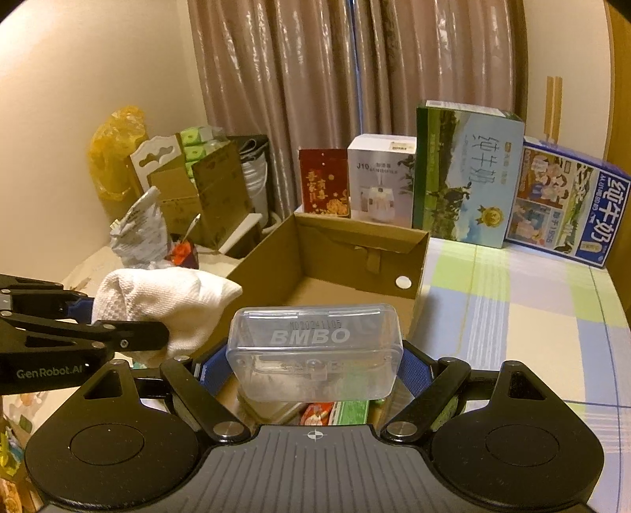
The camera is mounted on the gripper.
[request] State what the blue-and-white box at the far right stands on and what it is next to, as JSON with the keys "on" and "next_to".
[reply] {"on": "table with a checked cloth", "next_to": "tall green and light-blue box"}
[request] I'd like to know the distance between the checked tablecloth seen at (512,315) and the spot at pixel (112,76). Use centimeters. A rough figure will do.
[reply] about 190 cm
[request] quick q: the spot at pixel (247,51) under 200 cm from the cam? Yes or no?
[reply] yes
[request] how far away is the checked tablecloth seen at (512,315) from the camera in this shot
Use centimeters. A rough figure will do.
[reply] about 39 cm
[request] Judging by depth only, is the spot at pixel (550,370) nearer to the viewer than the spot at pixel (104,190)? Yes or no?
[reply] yes
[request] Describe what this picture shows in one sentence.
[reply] A black robotic gripper holds a clear plastic container above an open cardboard box, near a table with a checked cloth and several upright boxes, while a second gripper holds a white cloth on the left.
